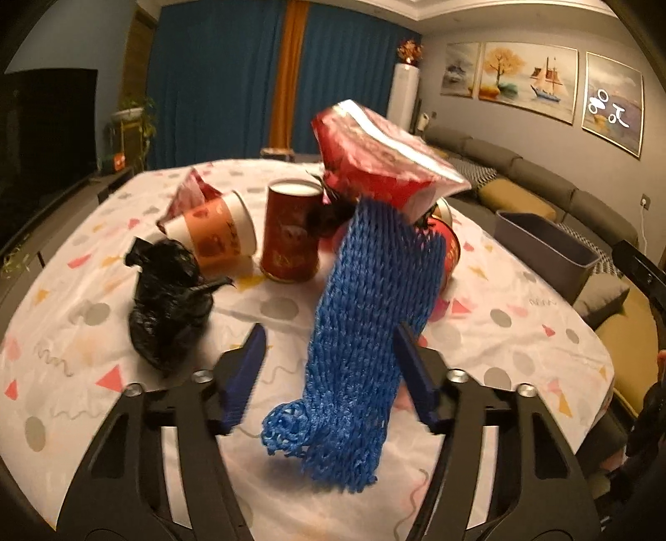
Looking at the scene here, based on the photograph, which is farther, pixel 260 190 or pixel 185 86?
pixel 185 86

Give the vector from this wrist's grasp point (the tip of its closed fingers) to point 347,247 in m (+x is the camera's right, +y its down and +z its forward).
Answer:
(0.011, -0.045, 0.022)

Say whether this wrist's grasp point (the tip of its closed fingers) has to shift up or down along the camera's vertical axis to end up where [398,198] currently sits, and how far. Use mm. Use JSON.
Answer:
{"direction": "up", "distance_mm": 81}

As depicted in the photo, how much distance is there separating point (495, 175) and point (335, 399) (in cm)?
226.0

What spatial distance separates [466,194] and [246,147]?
253.5cm

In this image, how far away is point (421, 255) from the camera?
16.0cm

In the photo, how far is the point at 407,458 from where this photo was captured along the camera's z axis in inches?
4.50

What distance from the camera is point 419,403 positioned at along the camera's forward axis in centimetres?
7.3

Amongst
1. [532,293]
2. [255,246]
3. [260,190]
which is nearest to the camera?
[255,246]

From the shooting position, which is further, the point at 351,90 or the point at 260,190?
the point at 351,90

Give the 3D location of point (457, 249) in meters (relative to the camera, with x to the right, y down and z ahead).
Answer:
(0.144, -0.018, 0.262)

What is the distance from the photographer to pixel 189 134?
2.447 m

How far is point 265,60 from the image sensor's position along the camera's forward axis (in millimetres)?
2227

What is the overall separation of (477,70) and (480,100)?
0.401 m

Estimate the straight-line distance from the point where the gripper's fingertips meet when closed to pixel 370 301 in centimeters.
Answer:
2.9

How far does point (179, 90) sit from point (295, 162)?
2104mm

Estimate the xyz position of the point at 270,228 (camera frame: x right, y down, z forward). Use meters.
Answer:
(-0.054, -0.033, 0.222)

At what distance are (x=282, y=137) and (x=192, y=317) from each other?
3234 millimetres

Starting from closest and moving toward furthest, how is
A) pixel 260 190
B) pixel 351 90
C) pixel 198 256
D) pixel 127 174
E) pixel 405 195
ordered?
1. pixel 405 195
2. pixel 198 256
3. pixel 260 190
4. pixel 127 174
5. pixel 351 90

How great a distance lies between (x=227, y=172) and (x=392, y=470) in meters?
0.593

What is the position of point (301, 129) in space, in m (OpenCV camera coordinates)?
(-0.370, -1.730, 2.894)

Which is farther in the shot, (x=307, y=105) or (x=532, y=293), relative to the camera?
(x=307, y=105)

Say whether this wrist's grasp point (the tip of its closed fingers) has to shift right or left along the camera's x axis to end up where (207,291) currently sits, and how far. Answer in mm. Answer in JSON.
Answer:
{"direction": "left", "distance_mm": 72}

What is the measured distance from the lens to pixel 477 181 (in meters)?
1.718

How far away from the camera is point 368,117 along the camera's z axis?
0.212m

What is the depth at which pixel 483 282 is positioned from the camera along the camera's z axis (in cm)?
28.8

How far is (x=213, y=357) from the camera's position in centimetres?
15.7
